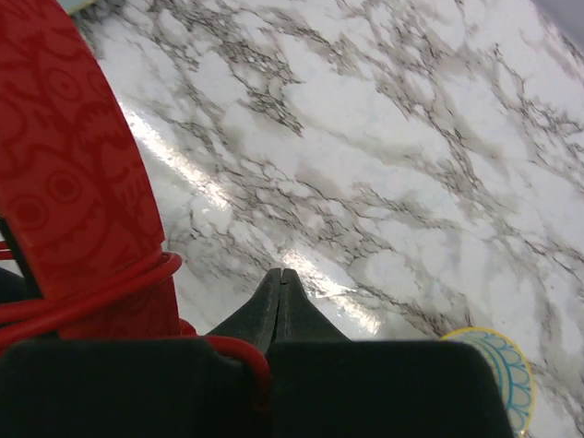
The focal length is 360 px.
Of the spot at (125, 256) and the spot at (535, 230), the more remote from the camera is the spot at (535, 230).
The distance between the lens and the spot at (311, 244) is 14.5 inches.
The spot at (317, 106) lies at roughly 14.9 inches from the camera.
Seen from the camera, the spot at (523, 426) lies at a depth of 13.1 inches.
